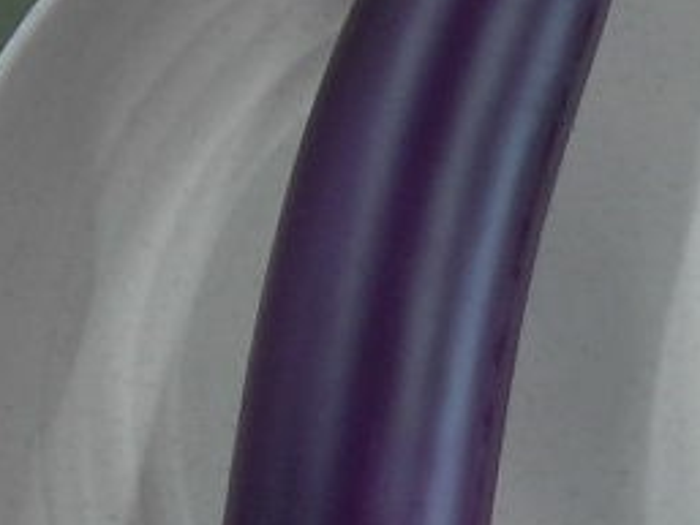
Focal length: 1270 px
The range from the camera to the eggplant at pixel <420, 395> is 18.5 cm.
As the crow flies, the point at <273, 327> to the point at <80, 153> is 5.4 cm.
Of the point at <559, 191> and the point at <330, 235>, the more remote from the camera is the point at <559, 191>.
Comparing the point at <300, 466> with the point at <251, 53>, the nearer to the camera is the point at <300, 466>.
The camera is separated from the point at <80, 153> by 22.5 cm.
The depth of the point at <273, 327> is 19.5 cm.
